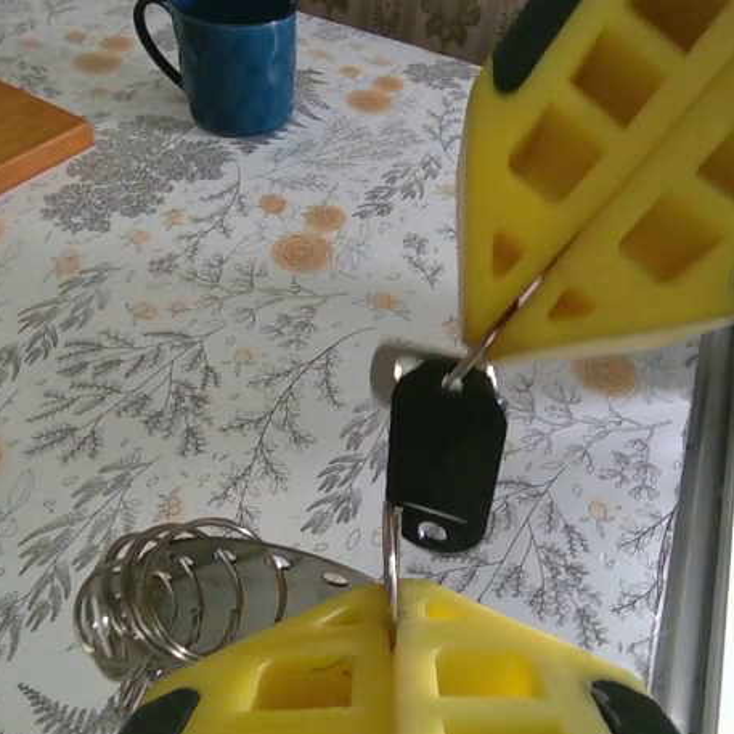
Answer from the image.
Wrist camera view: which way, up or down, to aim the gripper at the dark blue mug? up
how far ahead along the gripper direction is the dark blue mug 413 millimetres
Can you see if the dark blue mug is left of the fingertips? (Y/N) Y
